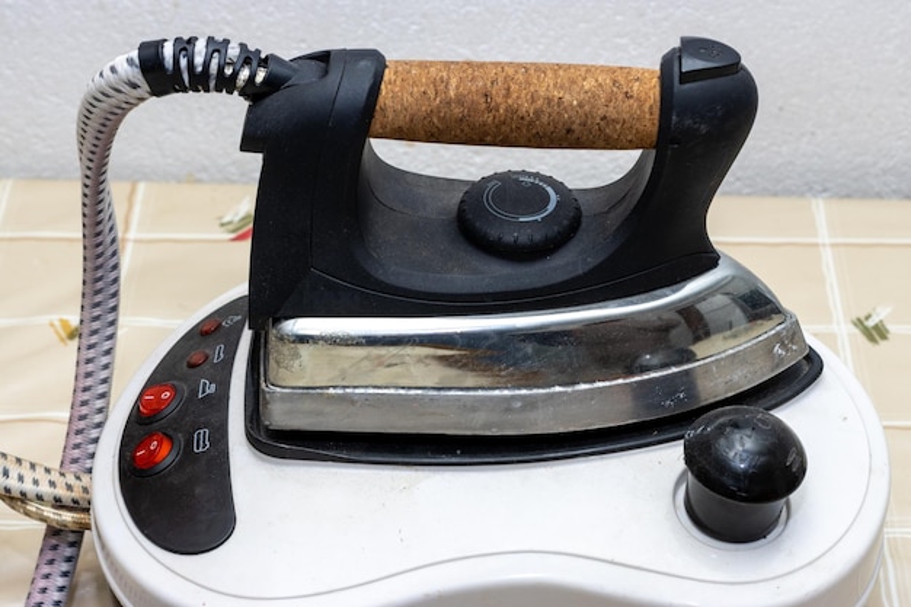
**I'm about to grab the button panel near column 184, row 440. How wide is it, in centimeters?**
roughly 4.4 cm

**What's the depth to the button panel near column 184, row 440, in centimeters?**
roughly 78.8 cm

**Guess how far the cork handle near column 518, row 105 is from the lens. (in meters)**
roughly 0.730 m

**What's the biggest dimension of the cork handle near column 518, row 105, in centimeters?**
roughly 11.0 cm

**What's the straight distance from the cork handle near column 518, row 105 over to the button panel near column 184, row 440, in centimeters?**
roughly 20.4 cm

